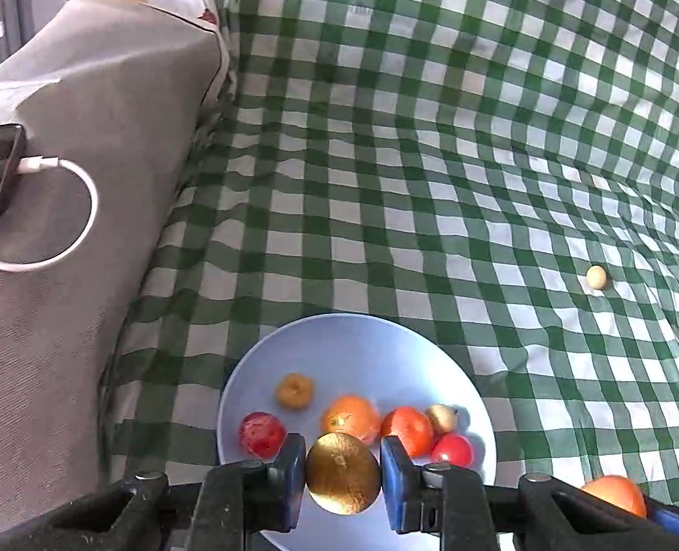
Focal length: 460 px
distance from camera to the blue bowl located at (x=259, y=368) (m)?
0.309
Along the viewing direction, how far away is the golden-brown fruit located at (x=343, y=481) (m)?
0.121
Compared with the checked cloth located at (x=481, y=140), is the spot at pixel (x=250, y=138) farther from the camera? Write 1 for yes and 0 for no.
0
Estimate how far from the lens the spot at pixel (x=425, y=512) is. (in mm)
95
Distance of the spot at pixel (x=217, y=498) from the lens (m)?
0.080
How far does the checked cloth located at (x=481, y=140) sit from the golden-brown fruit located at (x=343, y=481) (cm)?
61.0
